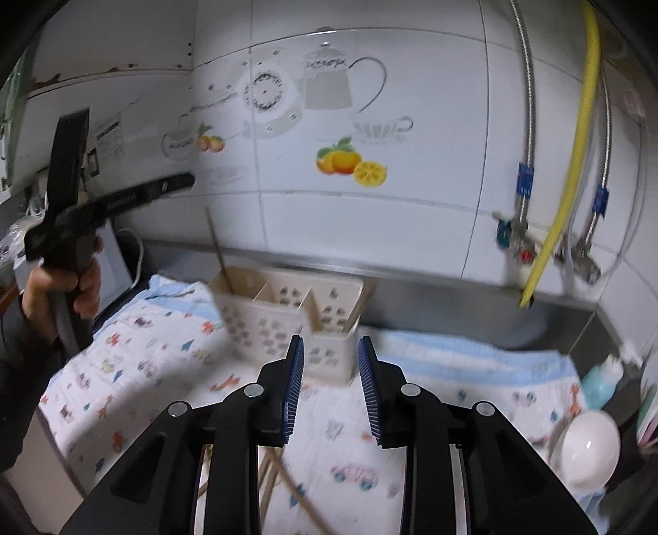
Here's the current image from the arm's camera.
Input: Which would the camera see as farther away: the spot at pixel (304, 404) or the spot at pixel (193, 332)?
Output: The spot at pixel (193, 332)
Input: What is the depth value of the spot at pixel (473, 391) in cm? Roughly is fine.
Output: 30 centimeters
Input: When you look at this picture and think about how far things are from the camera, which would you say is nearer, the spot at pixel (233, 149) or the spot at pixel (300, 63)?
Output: The spot at pixel (300, 63)
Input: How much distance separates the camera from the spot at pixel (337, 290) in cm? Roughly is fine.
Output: 31 centimeters
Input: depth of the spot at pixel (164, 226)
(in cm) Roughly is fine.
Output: 49 centimeters
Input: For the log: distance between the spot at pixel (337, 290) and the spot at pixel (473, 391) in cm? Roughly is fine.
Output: 25 centimeters
